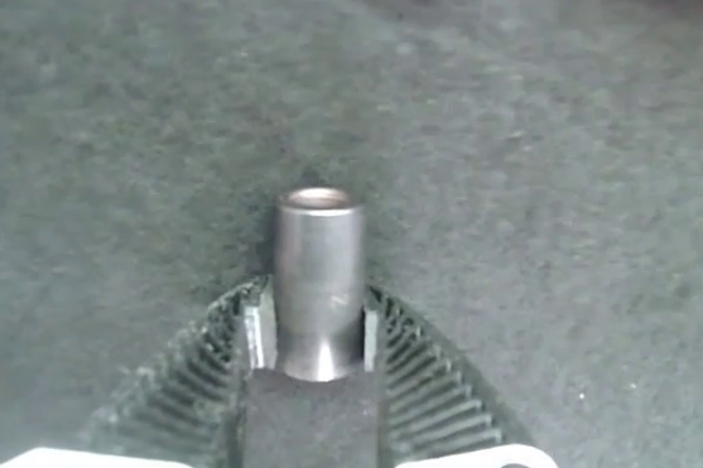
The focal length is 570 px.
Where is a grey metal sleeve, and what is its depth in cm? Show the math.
Location: (319, 259)
Edges: (319, 187), (319, 381)
Apparent span = 381 - 187 = 194 px
Actual span ~ 4.3 cm
Depth = focal length * actual span / apparent span = 570 * 4.3 / 194 = 12.6 cm
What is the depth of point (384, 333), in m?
0.114
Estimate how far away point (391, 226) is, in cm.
13.7
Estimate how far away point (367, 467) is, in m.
0.160
